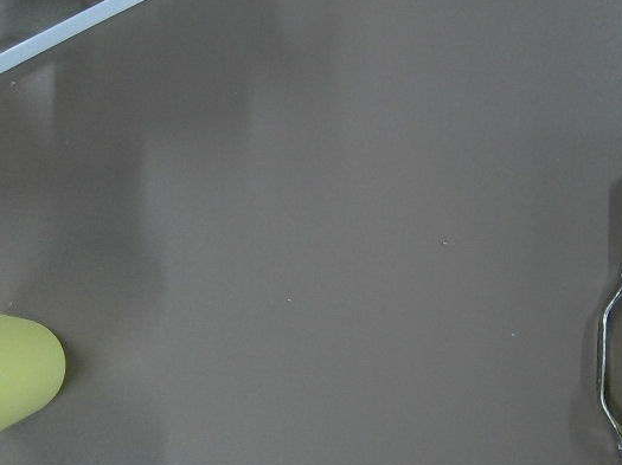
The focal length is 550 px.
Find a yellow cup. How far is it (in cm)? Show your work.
Position in the image: (32, 360)
Edges: (32, 322), (32, 413)
Span in pixels = 413 − 322 = 91 px
Real span ≈ 5.1 cm
Depth = focal length × real span / span in pixels = 550 × 5.1 / 91 = 30.8 cm
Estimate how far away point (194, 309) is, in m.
0.332
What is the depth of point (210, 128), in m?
0.340
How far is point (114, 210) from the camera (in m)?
0.335
